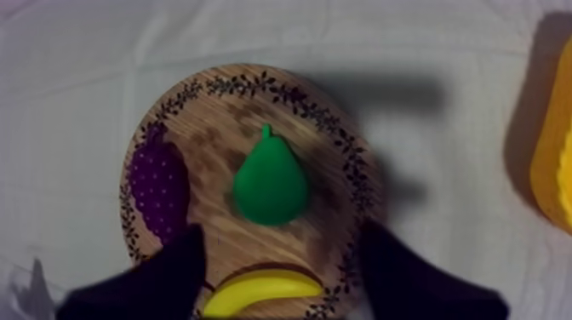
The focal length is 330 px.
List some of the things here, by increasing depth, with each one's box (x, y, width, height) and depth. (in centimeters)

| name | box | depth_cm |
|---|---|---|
| yellow object | [530, 40, 42, 194] | 17.8 |
| green toy pear | [232, 124, 77, 102] | 27.2 |
| yellow object | [203, 269, 119, 48] | 29.3 |
| purple toy grapes | [128, 124, 62, 121] | 30.6 |
| round wooden plate | [120, 65, 264, 254] | 33.3 |

